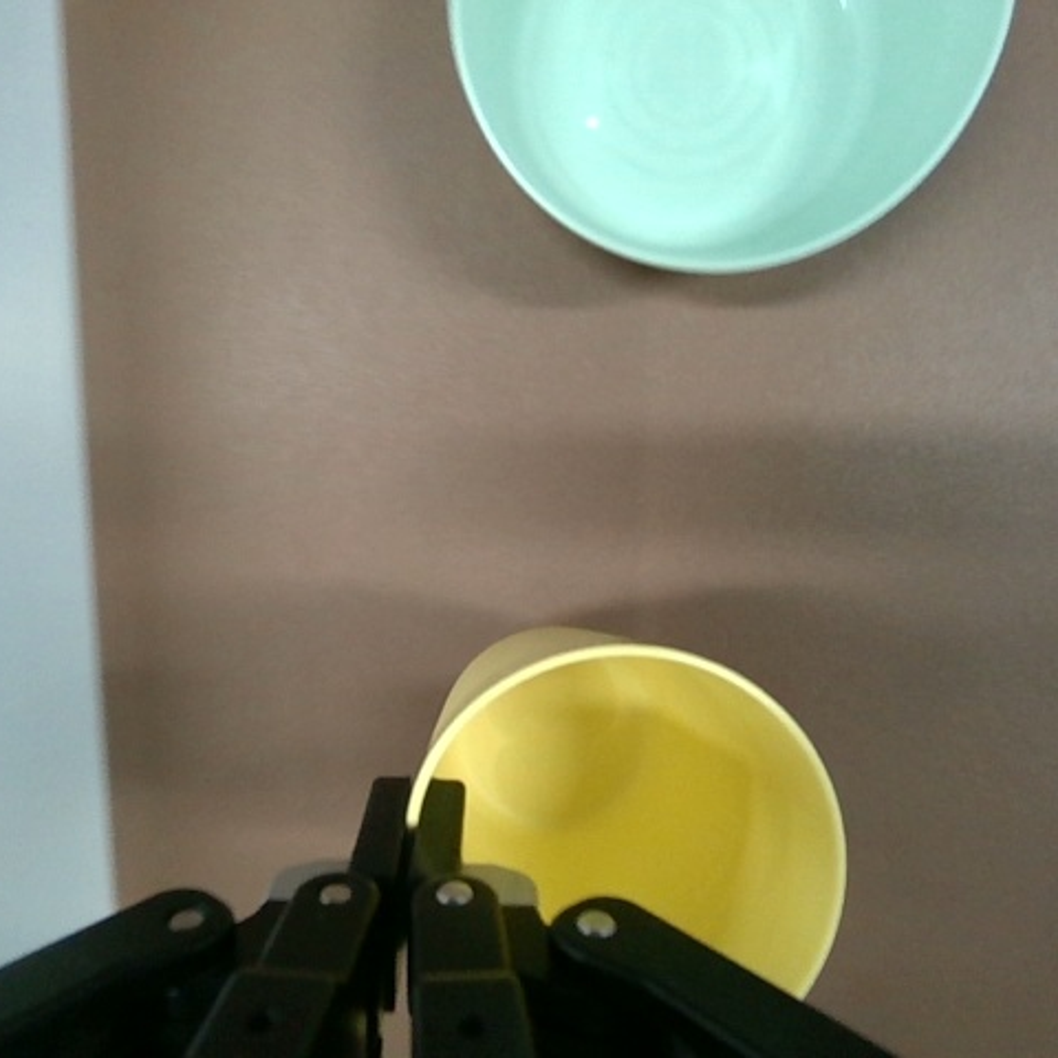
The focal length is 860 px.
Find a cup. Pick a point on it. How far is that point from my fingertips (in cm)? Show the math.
Where the fingertips would meet: at (416, 861), depth ~ 16.4 cm
Cup: at (635, 772), depth ~ 23.1 cm
Ahead = object depth - fingertip depth = 23.1 - 16.4 = 6.7 cm
Right of the fingertips ~ 5.5 cm
Down from the fingertips ~ 0.1 cm
Total distance = sqrt(ahead**2 + right**2 + down**2) = sqrt(6.7**2 + 5.5**2 + 0.1**2) = 8.7 cm
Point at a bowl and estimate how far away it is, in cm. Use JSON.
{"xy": [695, 133], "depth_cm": 22.9}
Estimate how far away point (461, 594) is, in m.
0.253
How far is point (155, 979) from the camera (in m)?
0.101
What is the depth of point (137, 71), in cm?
23.7
